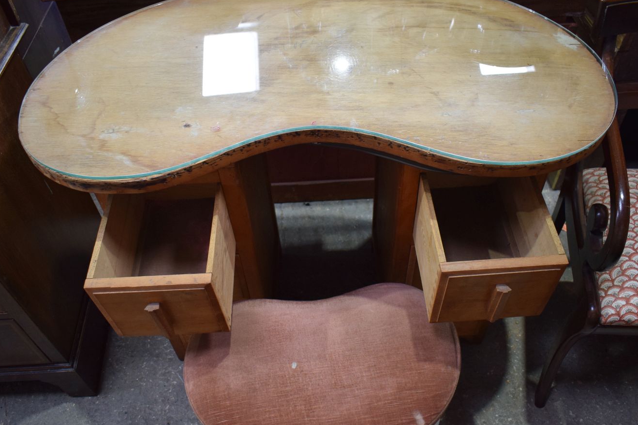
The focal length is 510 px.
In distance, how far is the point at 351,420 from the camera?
103 cm

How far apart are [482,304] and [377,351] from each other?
249 millimetres

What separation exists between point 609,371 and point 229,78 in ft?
4.44

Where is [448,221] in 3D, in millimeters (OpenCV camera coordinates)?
(341, 25, 1354)

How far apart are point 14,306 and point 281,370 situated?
2.14ft

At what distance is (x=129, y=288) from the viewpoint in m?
1.00

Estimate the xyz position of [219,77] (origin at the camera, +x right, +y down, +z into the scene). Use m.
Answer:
(-0.22, -0.29, 1.13)

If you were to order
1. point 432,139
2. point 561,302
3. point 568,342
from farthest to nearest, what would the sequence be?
point 561,302
point 568,342
point 432,139

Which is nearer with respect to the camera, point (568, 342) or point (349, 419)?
point (349, 419)

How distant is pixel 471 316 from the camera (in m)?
1.12

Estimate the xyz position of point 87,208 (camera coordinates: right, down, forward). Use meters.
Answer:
(-0.73, -0.01, 1.63)

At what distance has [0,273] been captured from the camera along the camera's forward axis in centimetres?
114

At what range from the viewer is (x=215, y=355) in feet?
3.73

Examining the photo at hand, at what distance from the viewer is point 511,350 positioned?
1.56 meters

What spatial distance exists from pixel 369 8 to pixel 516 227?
0.65 m

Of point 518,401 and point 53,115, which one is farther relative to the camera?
point 518,401

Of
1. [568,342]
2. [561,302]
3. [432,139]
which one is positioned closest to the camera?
[432,139]

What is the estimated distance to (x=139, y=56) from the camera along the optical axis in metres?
1.19

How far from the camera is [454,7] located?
1281mm

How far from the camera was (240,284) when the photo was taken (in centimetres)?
146

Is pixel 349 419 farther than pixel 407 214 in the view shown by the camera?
No

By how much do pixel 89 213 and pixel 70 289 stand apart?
0.91 feet

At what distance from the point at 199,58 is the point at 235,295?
65 centimetres
